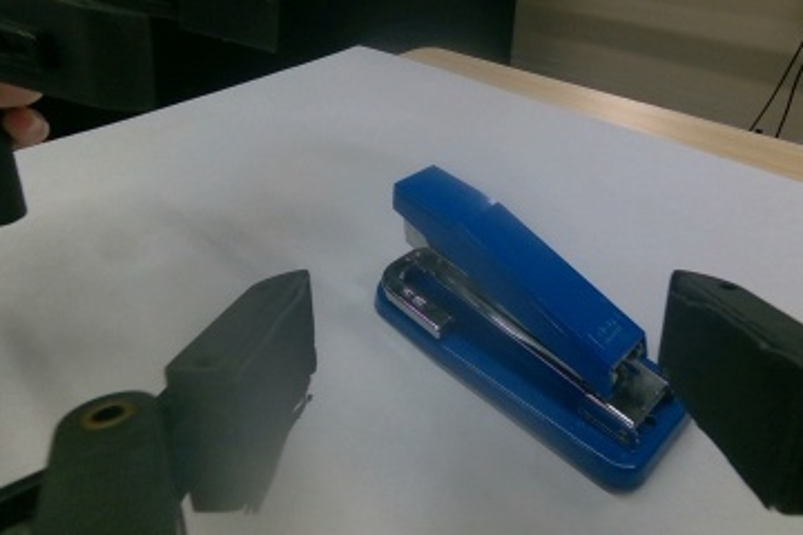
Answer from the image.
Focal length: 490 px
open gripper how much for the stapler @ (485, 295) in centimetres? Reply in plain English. The stapler @ (485, 295) has a width of 6.0 cm.
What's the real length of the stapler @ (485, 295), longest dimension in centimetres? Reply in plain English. Taking its longest dimension, the stapler @ (485, 295) measures about 12.8 cm.
